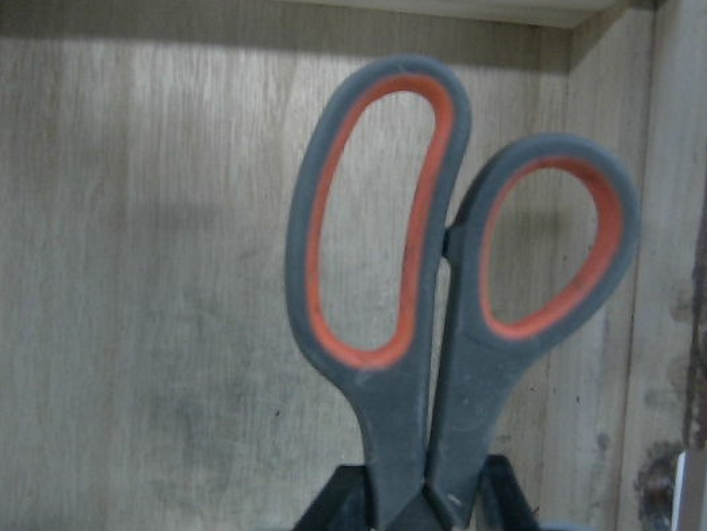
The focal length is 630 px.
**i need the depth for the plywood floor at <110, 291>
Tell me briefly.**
Close to 0.213 metres.

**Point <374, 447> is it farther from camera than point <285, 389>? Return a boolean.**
False

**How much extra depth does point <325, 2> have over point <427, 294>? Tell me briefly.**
Around 0.073 metres deeper.

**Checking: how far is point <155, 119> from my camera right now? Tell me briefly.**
Somewhere near 0.209 metres.

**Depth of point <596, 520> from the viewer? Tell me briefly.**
I'd say 0.203 metres.

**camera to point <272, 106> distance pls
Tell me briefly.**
About 0.213 metres.

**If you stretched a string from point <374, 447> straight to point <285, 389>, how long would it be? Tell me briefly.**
approx 0.090 metres

